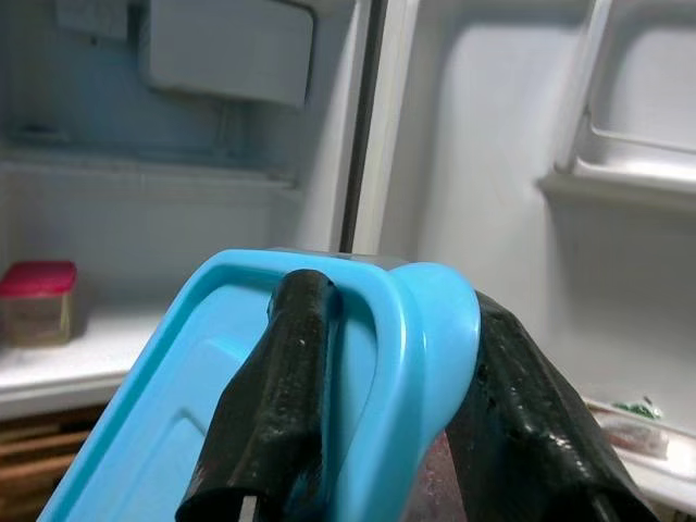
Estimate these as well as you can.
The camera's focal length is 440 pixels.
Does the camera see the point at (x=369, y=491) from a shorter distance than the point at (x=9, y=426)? Yes
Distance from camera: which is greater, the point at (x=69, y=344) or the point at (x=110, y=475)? The point at (x=69, y=344)
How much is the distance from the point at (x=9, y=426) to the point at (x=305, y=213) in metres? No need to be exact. Approx. 0.37 m
